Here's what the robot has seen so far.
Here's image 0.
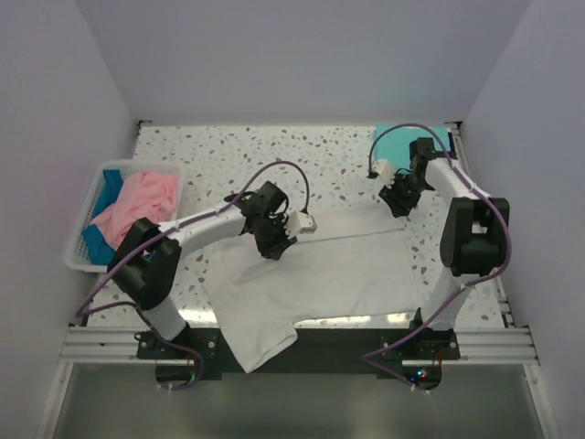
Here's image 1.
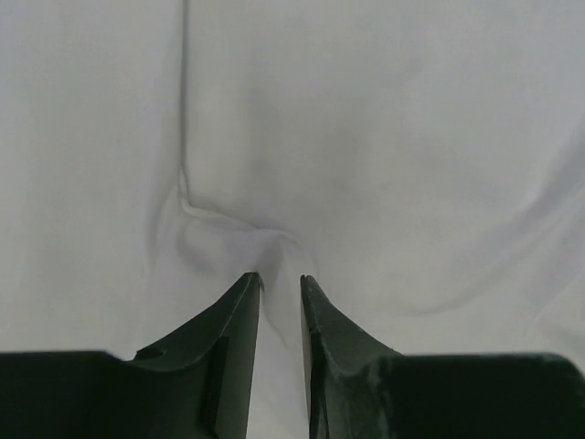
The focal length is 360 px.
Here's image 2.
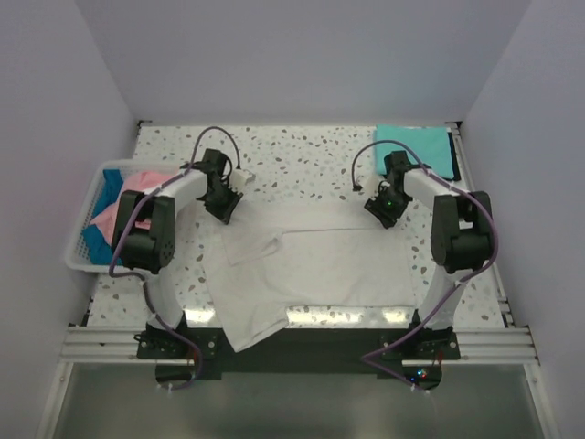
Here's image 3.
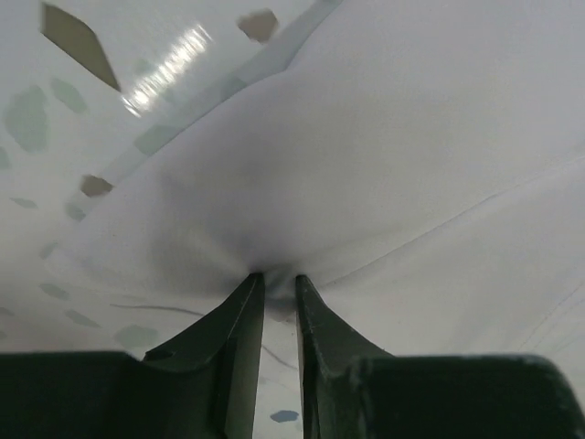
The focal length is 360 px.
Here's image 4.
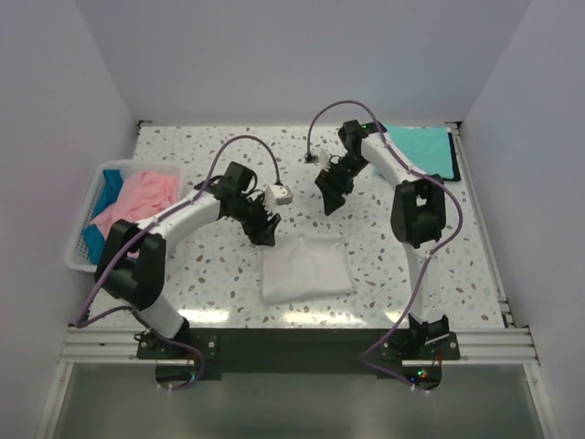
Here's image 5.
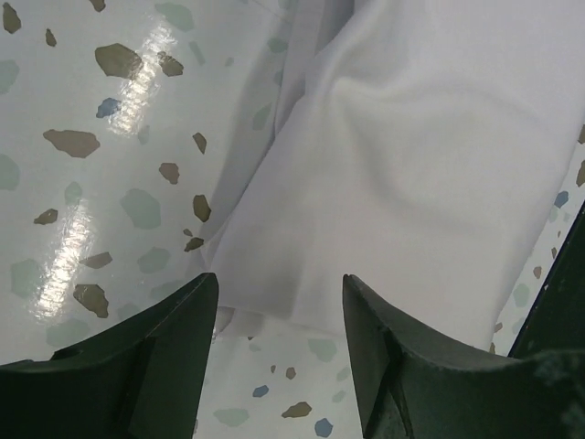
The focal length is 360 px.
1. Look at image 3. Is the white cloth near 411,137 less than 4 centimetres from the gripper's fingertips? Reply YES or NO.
NO.
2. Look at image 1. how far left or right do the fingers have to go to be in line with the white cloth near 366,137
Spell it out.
Right four centimetres.
